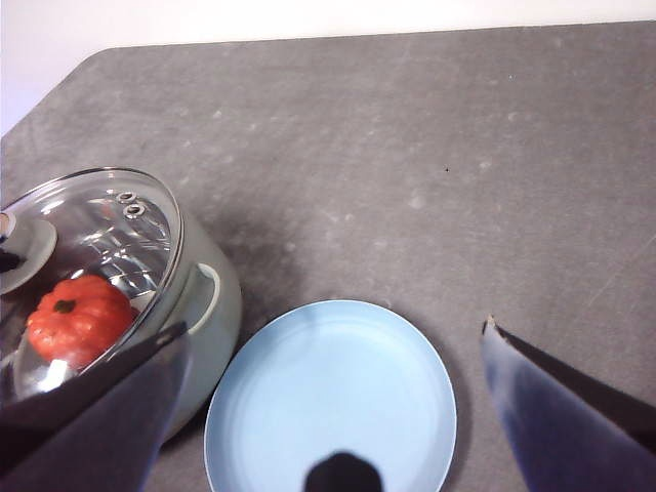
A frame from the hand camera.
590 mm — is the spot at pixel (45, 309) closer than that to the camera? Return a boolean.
true
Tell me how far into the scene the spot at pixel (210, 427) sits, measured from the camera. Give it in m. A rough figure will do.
0.38 m
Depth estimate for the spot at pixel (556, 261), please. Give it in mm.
414 mm
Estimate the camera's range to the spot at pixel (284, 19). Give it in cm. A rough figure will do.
77 cm
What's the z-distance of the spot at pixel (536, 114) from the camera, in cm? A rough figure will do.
53 cm
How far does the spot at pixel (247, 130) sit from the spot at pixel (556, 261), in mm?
439 mm
